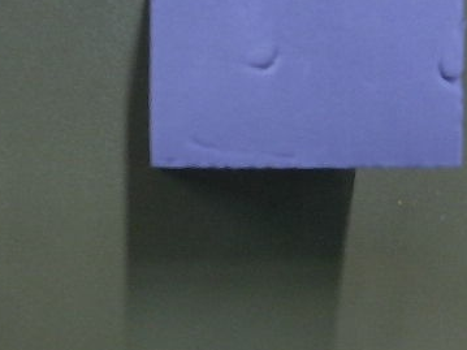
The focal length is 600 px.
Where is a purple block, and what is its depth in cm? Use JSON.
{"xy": [308, 7], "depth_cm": 11.5}
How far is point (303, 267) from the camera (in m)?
0.18
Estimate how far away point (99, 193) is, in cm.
17.3
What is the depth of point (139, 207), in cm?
17.4
